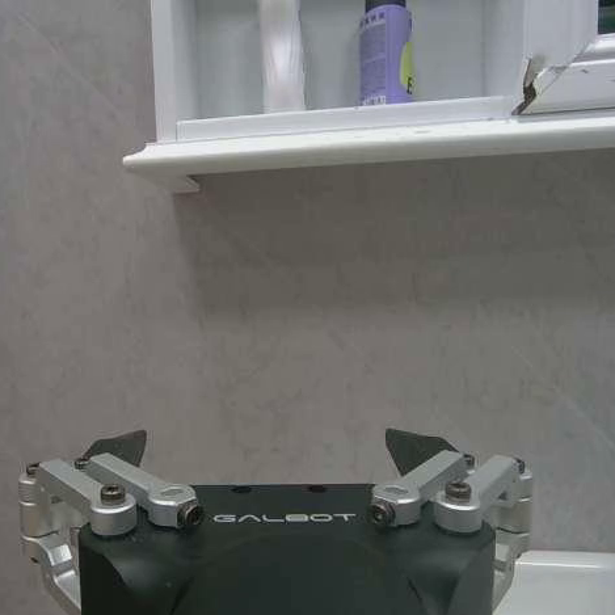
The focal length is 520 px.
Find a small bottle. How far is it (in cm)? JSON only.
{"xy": [388, 22], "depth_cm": 42.5}
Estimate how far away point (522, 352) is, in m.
0.487
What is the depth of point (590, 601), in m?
0.476
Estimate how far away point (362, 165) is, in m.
0.492
